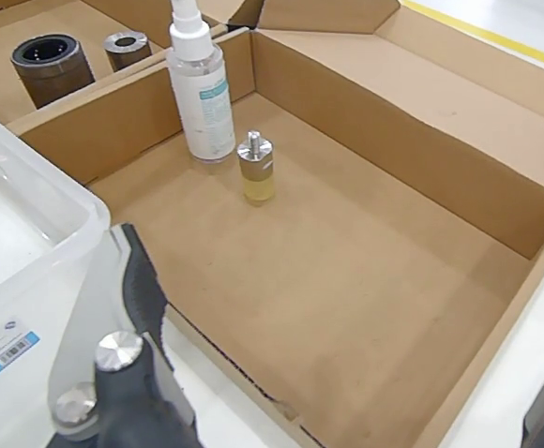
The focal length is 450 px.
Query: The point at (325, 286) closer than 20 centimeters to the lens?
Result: No.
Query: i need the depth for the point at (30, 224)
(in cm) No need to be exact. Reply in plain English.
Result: The distance between the lens and the point at (30, 224) is 39 centimeters.
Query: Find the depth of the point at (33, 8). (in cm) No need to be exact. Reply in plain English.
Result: Along the camera's viewing axis, the point at (33, 8) is 59 centimeters out.
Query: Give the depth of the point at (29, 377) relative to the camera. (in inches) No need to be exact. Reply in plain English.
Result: The point at (29, 377) sits 11 inches from the camera.
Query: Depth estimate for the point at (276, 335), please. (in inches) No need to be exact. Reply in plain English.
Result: The distance between the lens and the point at (276, 335) is 12 inches.
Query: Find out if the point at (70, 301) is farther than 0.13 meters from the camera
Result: Yes.
